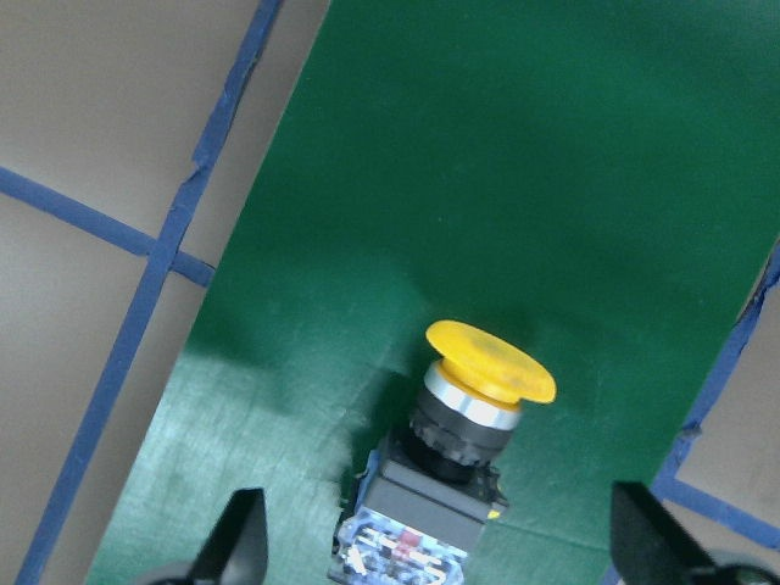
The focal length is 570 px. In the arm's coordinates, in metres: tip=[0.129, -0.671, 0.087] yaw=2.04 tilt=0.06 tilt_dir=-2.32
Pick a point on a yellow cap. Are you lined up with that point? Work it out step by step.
Yellow cap: pixel (480, 360)
Where the gripper would land: (434, 496)
Error right in the image ≈ 0.014 m
Error up in the image ≈ 0.039 m
Image right, in the arm's axes = (cos(yaw), sin(yaw)) = (cos(2.04), sin(2.04)) = (-0.452, 0.892)
Image up, in the arm's axes = (-sin(yaw), cos(yaw)) = (-0.892, -0.452)
Move = error right × image right + error up × image up = 0.014 × (-0.452, 0.892) + 0.039 × (-0.892, -0.452) = (-0.041, -0.005) m
New position = tip + move = (0.129, -0.671) + (-0.041, -0.005) = (0.088, -0.676) m
Length of the move = √((-0.041)² + (-0.005)²) = 0.041 m
Lined up (within 0.02 m)? 0.041 ≥ 0.02, so no
